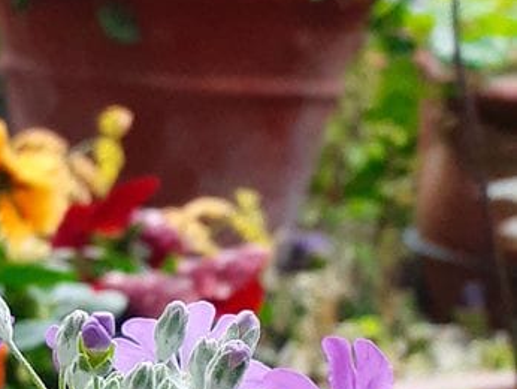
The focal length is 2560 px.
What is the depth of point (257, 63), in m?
1.40
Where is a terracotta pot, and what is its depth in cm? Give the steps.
Position in the image: (187, 77)
Endpoints: (0, 44), (338, 97)
Size in the image = √((338 - 0)² + (97 - 44)²) = 342 px
Actual size ≈ 18.9 cm
Depth = focal length · actual size / size in the image = 2560 · 18.9 / 342 = 141.5 cm
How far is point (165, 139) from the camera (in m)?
1.42
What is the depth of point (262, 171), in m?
1.44
